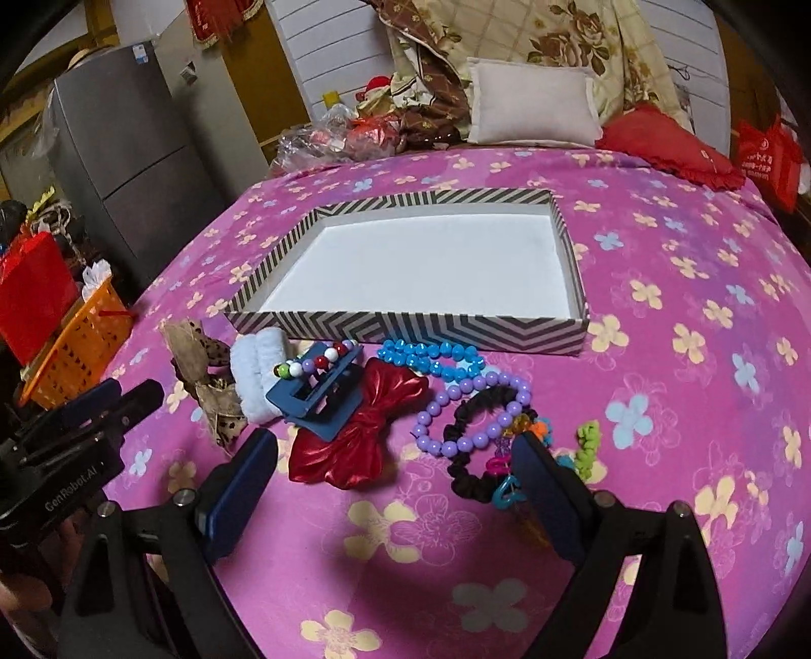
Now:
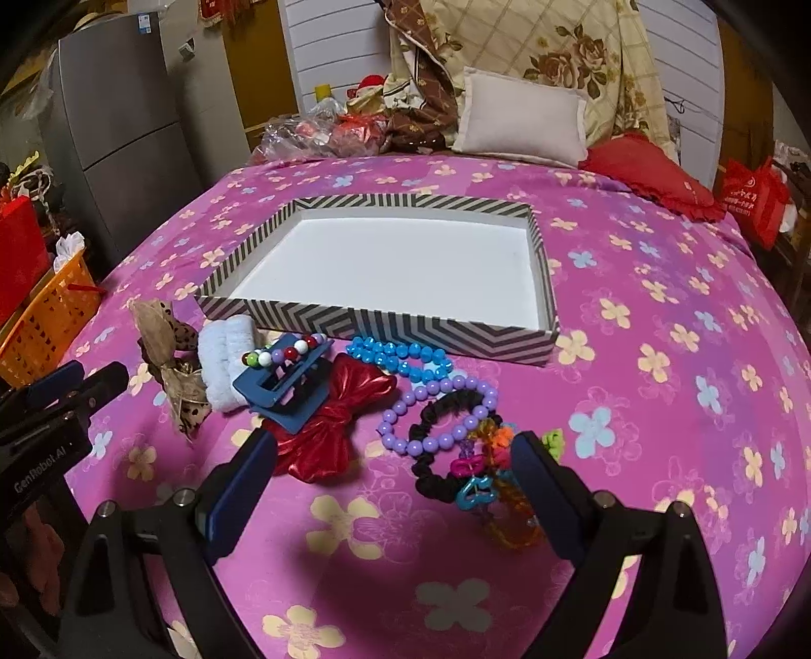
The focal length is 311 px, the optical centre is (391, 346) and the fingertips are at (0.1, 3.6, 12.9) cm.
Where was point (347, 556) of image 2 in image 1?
[384, 560]
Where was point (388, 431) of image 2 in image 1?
[423, 433]
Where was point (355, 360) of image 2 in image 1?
[386, 363]
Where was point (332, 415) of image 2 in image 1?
[365, 420]
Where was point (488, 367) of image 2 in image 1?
[521, 360]
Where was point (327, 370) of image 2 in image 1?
[359, 376]
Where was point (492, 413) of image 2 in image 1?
[526, 409]
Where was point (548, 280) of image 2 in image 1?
[575, 266]
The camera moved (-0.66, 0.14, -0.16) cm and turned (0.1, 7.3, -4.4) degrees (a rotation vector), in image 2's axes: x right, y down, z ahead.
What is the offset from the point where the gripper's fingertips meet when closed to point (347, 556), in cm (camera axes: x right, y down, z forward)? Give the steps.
Match in image 1: (384, 560)
Lens distortion: too large to triangulate
Estimated depth ≈ 14.3 cm
Right of the camera ≈ -2.4 cm
Down from the camera ≈ 11.7 cm
Offset = (right, down, depth) - fingertips = (-2.4, 11.7, 14.3) - (0.1, 3.6, 12.9) = (-2.5, 8.1, 1.4) cm
Between the fingers? no
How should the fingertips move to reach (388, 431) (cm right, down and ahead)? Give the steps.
Match in image 1: (423, 433)
Lens distortion: too large to triangulate
Estimated depth ≈ 18.8 cm
Right of the camera ≈ -0.2 cm
Down from the camera ≈ 5.3 cm
Offset = (right, down, depth) - fingertips = (-0.2, 5.3, 18.8) - (0.1, 3.6, 12.9) = (-0.3, 1.7, 5.9) cm
Between the fingers? no
